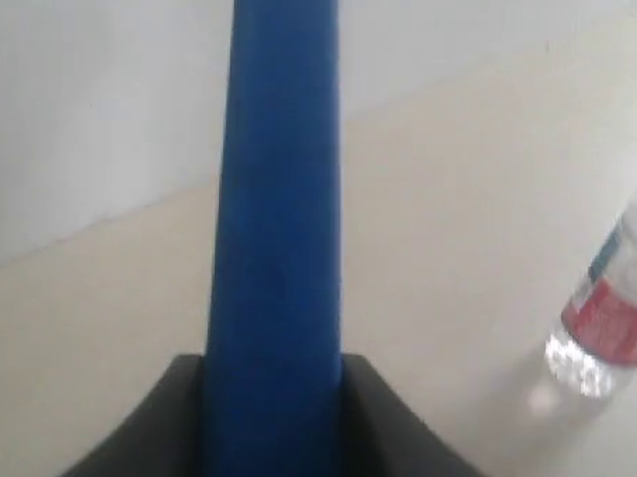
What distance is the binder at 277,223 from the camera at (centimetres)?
Depth: 12.3 centimetres.

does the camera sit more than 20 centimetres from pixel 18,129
Yes.

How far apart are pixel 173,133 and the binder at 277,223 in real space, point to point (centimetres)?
41.3 centimetres or so.

